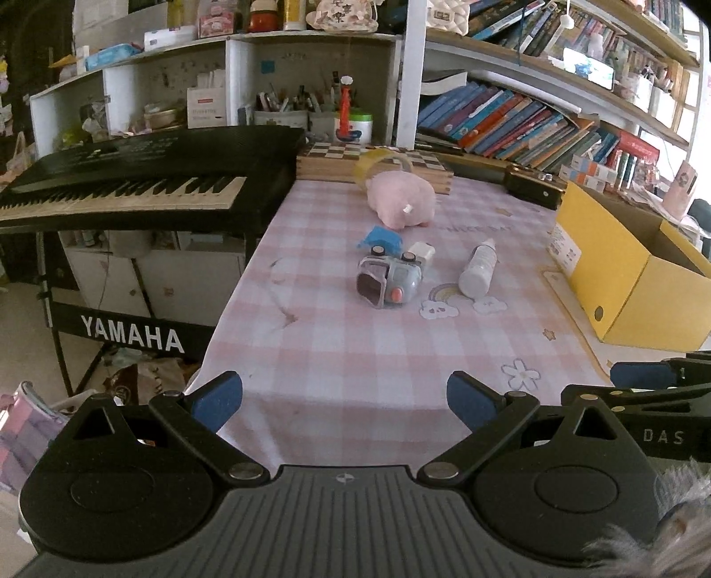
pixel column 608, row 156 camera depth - 66 centimeters
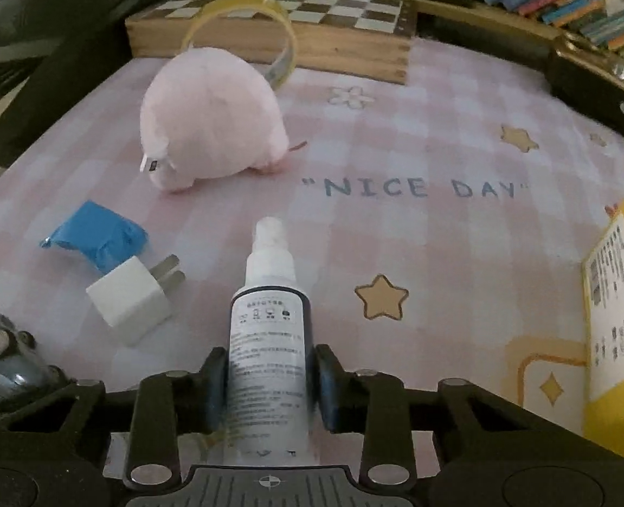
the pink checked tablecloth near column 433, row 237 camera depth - 22 centimeters
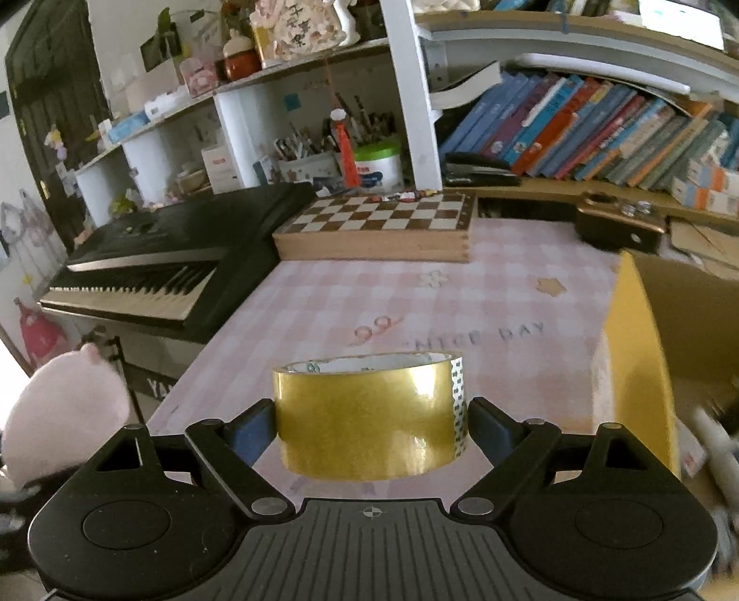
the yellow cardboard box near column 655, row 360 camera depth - 13 centimeters
